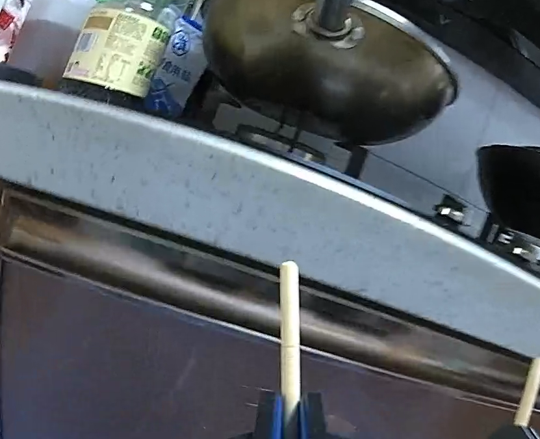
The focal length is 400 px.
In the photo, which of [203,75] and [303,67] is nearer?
[303,67]

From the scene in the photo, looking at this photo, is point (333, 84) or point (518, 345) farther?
point (333, 84)

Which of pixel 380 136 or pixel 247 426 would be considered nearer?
pixel 247 426

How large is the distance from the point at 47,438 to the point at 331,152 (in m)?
0.430

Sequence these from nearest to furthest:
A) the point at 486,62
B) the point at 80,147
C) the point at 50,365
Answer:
the point at 80,147, the point at 50,365, the point at 486,62

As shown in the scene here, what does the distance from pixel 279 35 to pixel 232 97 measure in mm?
148

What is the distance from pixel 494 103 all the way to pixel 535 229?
0.394 m

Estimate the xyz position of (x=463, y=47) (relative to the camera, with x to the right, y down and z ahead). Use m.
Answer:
(0.377, -0.368, 0.689)

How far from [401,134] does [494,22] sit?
43.6cm

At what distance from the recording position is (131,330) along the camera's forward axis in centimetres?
18.6

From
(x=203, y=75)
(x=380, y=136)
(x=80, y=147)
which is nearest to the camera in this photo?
(x=80, y=147)

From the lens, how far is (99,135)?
0.162 m

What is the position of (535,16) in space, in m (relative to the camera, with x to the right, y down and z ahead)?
(0.494, -0.429, 0.580)

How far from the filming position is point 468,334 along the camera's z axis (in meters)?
0.189

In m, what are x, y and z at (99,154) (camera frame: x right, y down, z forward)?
(-0.074, -0.031, 0.163)

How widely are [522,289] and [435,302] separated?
0.185ft

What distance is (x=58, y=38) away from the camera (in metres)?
0.413

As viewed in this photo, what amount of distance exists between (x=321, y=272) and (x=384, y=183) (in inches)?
24.73

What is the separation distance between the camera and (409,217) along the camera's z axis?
0.177m

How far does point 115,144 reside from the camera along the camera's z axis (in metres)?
0.163

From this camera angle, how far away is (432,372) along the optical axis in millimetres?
199

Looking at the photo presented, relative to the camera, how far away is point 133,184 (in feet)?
0.546

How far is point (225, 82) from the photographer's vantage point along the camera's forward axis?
45.1 centimetres
